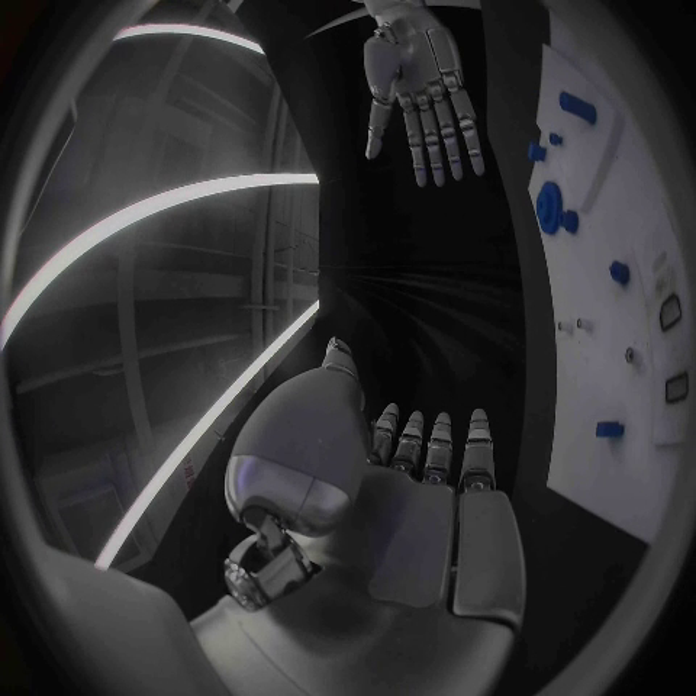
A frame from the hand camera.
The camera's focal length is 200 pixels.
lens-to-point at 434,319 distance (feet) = 3
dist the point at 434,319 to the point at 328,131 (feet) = 4
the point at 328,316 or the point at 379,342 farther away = point at 328,316
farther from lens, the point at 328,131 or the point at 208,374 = point at 208,374
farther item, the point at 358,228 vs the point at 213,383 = point at 213,383
